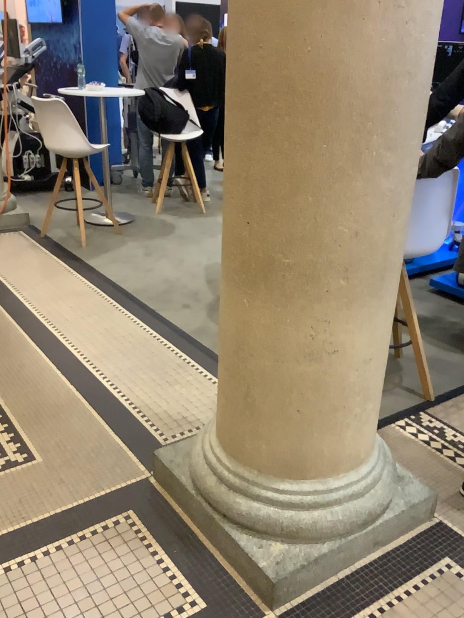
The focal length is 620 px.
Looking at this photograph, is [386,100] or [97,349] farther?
[97,349]

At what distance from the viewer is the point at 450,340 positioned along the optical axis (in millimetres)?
3482

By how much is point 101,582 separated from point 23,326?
1.95 metres

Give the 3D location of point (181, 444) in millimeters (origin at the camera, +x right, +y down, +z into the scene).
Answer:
(-183, 497, 2258)

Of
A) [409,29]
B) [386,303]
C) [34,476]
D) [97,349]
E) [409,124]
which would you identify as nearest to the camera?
[409,29]

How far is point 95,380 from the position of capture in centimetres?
290

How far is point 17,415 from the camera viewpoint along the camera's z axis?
103 inches

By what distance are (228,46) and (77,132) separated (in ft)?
11.0

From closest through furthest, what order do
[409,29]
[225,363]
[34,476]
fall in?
[409,29] → [225,363] → [34,476]

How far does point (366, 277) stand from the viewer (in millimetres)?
1650

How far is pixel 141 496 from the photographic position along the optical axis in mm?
2183

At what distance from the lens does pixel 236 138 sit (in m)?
1.60

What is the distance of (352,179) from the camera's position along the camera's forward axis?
152 cm

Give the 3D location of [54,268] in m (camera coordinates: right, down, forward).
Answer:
(-1.25, -0.29, 4.39)

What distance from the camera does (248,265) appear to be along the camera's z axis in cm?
169

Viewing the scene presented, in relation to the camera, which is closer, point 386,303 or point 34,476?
point 386,303

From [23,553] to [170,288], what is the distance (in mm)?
2342

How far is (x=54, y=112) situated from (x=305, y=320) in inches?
142

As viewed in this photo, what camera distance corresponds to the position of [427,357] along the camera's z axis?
3276 millimetres

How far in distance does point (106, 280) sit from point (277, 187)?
111 inches

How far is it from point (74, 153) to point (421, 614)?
156 inches

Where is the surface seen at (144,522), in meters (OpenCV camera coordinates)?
(-0.29, 0.72, 2.06)

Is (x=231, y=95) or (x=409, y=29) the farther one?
(x=231, y=95)
